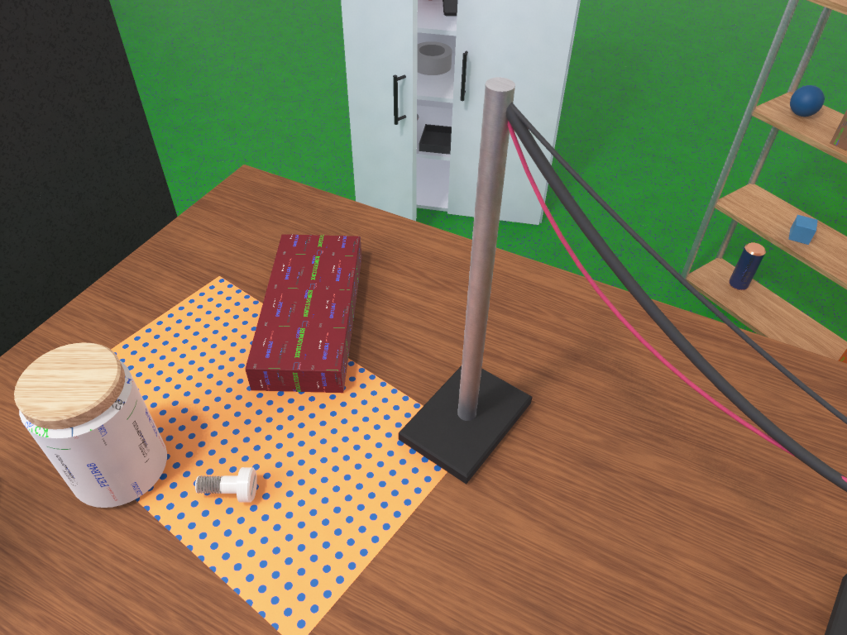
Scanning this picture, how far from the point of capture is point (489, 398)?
667mm

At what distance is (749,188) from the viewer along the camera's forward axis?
1.751 meters

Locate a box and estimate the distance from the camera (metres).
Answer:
(307,316), 0.713 metres

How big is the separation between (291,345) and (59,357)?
0.215m

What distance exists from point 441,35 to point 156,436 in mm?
1722

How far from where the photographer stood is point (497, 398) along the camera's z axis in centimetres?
66.7

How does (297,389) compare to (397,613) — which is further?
(297,389)

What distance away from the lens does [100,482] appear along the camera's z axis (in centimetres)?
56.0

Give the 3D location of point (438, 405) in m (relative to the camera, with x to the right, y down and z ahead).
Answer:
(0.015, 0.087, 0.659)

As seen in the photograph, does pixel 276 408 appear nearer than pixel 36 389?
No

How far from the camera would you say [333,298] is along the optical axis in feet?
2.403

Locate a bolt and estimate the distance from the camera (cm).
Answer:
(230, 484), 58.8 cm

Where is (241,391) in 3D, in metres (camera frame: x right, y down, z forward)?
(-0.187, 0.076, 0.687)

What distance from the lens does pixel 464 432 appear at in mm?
638

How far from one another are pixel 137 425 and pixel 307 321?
0.208m

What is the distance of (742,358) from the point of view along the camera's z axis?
72.8cm

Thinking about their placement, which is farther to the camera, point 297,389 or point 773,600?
point 297,389

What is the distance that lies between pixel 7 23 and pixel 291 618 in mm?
754

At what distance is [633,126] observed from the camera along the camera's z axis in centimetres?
248.8
